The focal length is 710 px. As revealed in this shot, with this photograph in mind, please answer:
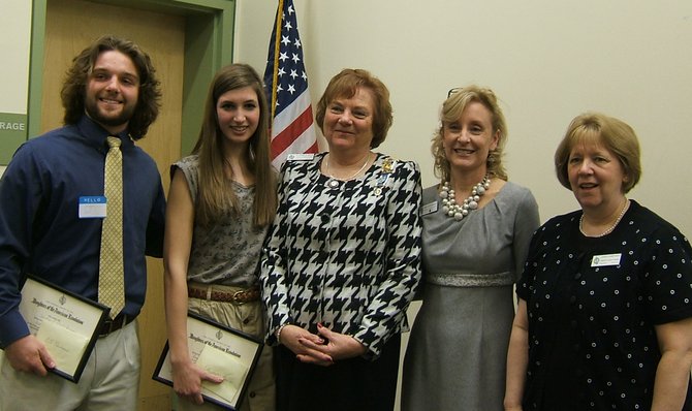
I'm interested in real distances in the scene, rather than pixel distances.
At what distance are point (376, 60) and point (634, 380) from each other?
1.96m

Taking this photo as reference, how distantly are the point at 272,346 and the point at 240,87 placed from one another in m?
0.78

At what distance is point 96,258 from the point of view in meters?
1.96

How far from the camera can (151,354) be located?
401 cm

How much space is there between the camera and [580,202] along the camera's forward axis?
1775 mm

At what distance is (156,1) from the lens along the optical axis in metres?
3.76

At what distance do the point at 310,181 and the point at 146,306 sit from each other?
7.24 feet

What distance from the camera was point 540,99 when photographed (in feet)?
8.00

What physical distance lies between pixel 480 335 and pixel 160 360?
947mm

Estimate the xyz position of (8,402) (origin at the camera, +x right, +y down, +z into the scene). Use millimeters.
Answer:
(-896, 523, 1885)

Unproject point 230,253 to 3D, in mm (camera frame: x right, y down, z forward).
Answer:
(-342, 143, 2105)

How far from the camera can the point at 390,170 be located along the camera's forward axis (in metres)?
2.07

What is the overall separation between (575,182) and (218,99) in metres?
1.06

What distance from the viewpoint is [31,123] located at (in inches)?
129

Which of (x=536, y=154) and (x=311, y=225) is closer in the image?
(x=311, y=225)

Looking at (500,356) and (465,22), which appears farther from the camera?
(465,22)

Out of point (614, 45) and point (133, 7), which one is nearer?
point (614, 45)

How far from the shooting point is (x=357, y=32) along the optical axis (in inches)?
130

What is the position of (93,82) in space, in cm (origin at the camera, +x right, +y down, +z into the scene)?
(-72, -35, 202)

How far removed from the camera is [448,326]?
199 centimetres

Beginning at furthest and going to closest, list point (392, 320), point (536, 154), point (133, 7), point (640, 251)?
1. point (133, 7)
2. point (536, 154)
3. point (392, 320)
4. point (640, 251)

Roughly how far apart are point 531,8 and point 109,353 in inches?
70.2

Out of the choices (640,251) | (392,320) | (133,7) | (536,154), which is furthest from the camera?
(133,7)
